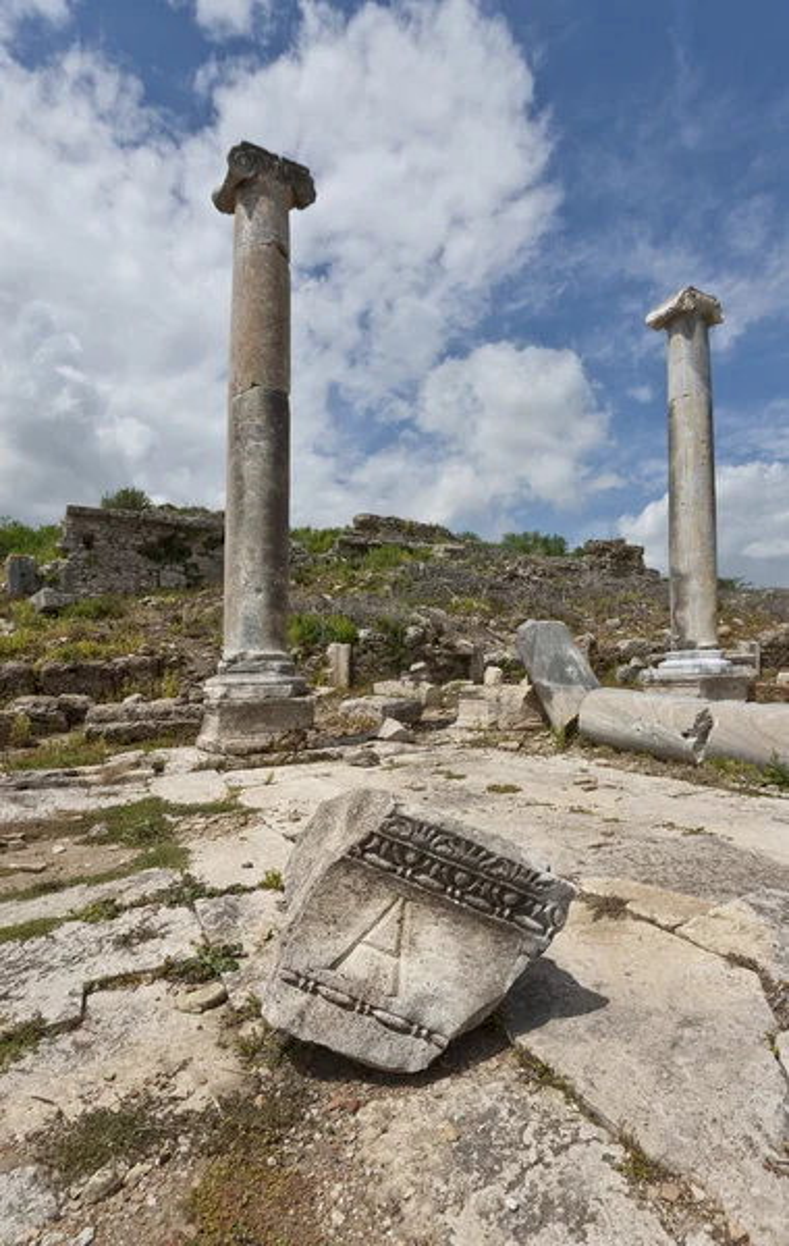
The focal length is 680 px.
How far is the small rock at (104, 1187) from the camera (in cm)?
132.5
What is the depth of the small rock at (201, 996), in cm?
197.7
